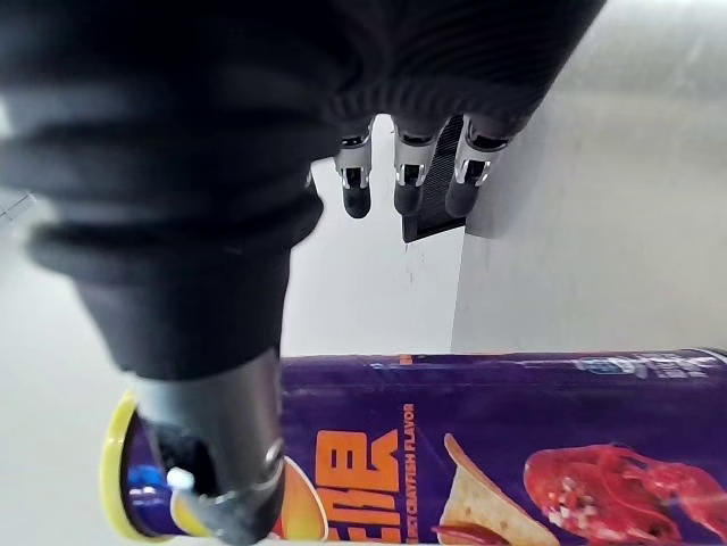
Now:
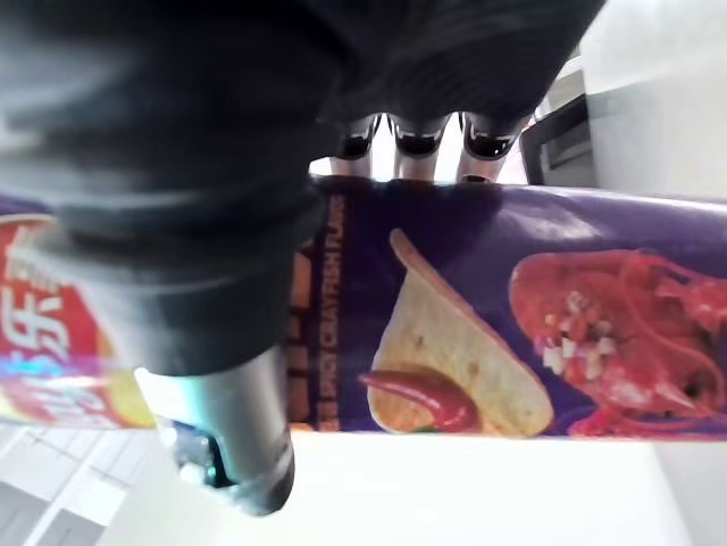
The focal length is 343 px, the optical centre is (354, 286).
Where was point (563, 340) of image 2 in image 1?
moved
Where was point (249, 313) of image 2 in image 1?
on the gripper
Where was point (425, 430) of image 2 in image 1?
out of view
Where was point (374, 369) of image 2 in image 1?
moved
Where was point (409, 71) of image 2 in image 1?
on the gripper
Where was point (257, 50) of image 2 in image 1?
on the gripper
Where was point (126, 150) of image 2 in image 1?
on the gripper
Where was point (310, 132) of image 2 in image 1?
on the gripper
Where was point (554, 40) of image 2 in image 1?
on the gripper
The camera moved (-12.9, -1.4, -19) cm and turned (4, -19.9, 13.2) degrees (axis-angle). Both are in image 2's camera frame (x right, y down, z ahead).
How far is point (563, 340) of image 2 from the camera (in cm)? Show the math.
Same point in image 1: it moved, so can't triangulate
Depth by eye ~ 8.0 cm
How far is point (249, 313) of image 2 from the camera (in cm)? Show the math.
Same point in image 1: it moves with the camera, so can't triangulate
Depth by eye ~ 5.8 cm
